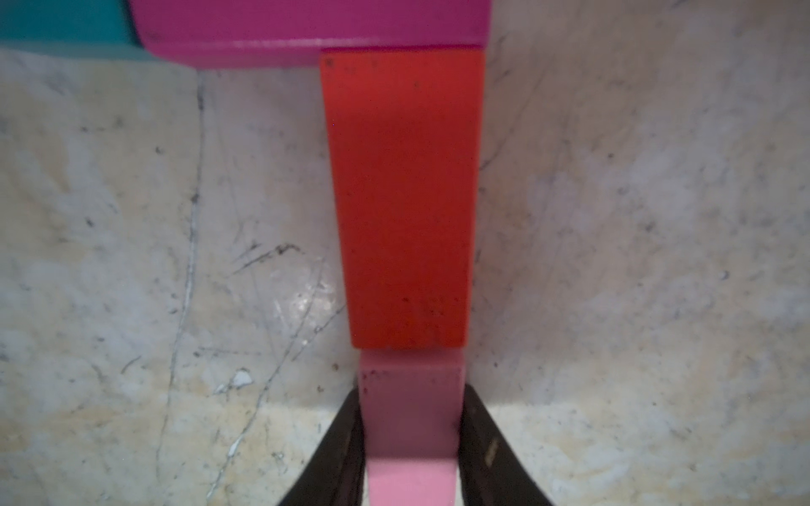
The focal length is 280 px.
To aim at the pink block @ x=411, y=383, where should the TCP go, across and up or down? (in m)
0.001 m right and 0.022 m up

